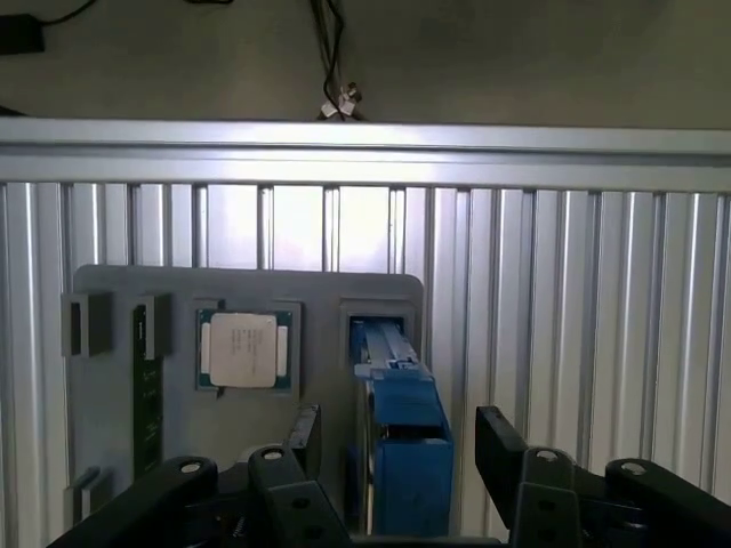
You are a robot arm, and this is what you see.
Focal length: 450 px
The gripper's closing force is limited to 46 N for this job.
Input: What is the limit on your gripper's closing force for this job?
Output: 46 N
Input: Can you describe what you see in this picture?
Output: My black gripper fingers are over a grey holder plate carrying a CPU chip, a green memory stick and a blue part, all on a ridged silver metal surface.
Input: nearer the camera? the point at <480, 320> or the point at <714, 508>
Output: The point at <714, 508>.
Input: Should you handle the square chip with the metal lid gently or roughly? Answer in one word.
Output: Gently
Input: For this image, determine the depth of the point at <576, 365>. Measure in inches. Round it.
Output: 11 in.
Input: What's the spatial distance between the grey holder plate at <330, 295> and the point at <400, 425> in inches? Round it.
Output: 6 in.
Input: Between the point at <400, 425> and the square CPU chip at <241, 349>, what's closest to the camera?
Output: The point at <400, 425>.
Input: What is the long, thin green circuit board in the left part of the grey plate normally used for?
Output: It is a memory module, used to hold data a computer is working with.
